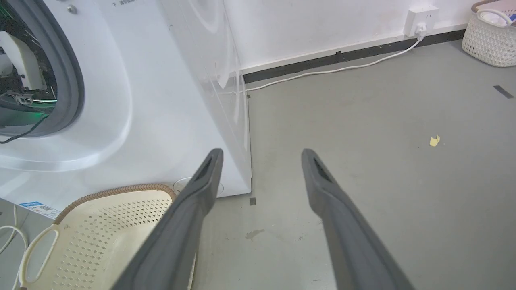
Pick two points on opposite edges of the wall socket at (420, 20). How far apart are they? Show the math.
Physical size ≈ 10.5 cm
Edge pixels: (407, 17), (434, 25)
Apparent size = √((434 - 407)² + (25 - 17)²) = 28 px
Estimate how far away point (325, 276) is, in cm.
38.0
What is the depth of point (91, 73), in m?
0.258
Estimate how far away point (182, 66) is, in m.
0.238
